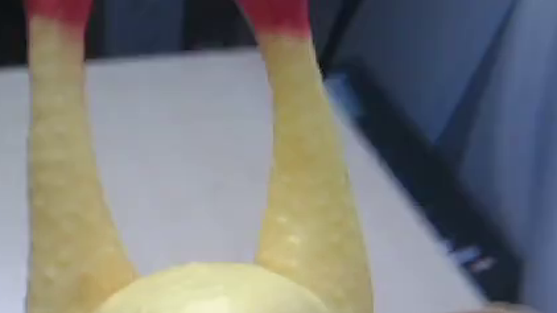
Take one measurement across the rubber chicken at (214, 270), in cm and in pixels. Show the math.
Real size ≈ 8.0 cm
Opposite edges: (29, 273), (367, 268)
Size in pixels = sqrt((367 - 29)^2 + (273 - 268)^2) = 338 px
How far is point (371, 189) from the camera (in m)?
0.763
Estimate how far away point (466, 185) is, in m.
1.024
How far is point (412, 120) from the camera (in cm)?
114.5
